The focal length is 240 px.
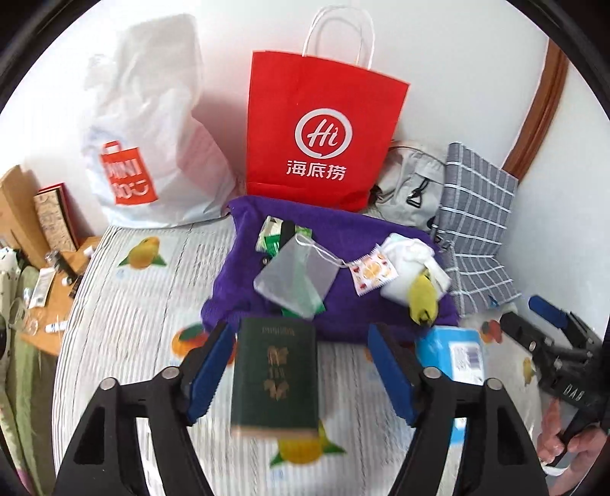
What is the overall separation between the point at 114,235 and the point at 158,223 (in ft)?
0.339

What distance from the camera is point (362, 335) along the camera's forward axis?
0.268 m

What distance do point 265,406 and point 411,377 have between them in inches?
5.89

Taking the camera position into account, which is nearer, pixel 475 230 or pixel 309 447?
pixel 309 447

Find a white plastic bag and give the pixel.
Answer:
[149, 140]

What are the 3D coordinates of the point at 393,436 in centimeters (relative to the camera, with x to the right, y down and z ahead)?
(11.4, 21.2, 21.7)

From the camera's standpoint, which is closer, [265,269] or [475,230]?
[265,269]

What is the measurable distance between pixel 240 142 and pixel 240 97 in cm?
9.2

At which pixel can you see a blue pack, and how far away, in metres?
(455, 350), 0.237 metres

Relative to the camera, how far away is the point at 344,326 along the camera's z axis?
10.37 inches

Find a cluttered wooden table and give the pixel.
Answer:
(50, 267)

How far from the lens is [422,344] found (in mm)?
281

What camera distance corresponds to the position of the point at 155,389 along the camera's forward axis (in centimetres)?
6.1

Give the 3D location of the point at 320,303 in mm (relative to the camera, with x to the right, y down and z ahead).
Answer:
(25, 50, 301)

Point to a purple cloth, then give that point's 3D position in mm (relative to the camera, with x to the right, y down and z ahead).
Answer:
(351,309), at (68, 61, 314)

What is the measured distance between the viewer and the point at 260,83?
24.1 cm

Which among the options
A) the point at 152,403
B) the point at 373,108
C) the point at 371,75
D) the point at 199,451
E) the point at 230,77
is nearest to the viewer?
the point at 152,403

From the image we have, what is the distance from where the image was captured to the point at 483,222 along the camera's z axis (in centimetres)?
38.3

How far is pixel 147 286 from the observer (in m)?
0.282

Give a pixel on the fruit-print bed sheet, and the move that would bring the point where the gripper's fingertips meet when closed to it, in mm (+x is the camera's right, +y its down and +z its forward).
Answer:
(126, 324), offset (-234, 45, 112)

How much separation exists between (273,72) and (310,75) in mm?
49

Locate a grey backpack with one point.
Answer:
[413,183]

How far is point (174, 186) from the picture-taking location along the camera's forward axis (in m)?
0.267
